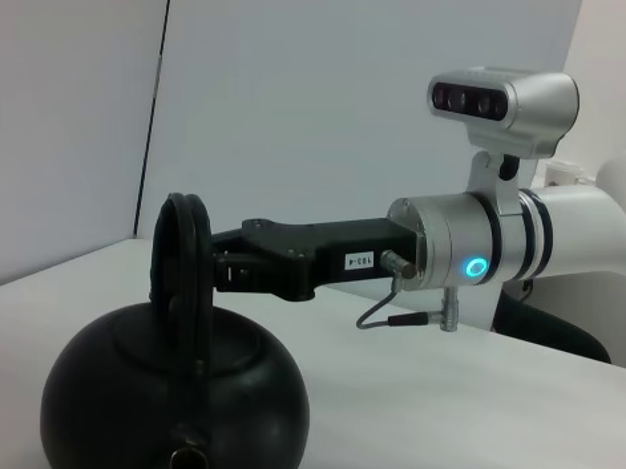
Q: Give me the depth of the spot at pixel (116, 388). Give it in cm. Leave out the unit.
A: 36.0
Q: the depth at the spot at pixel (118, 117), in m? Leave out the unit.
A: 0.820
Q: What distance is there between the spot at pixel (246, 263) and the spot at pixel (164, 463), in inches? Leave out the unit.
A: 4.9
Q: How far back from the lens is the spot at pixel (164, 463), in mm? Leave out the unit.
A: 348
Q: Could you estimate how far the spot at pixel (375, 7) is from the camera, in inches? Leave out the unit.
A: 32.2
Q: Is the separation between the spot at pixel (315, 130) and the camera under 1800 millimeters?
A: Yes
